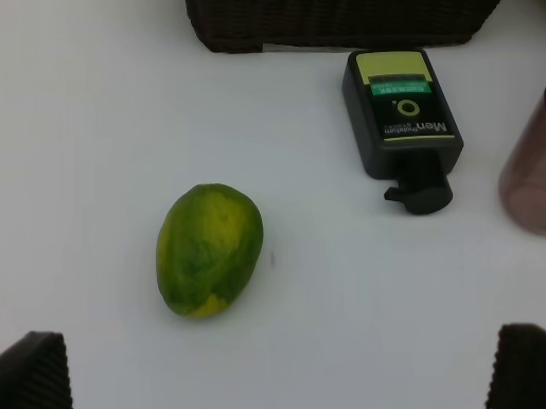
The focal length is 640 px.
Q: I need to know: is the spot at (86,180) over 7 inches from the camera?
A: Yes
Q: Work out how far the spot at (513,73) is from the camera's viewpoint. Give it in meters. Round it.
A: 0.54
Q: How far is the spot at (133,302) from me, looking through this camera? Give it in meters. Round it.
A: 0.39
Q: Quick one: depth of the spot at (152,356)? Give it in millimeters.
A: 375
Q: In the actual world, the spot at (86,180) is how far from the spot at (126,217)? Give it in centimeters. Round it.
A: 4
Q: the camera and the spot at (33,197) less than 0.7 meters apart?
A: Yes
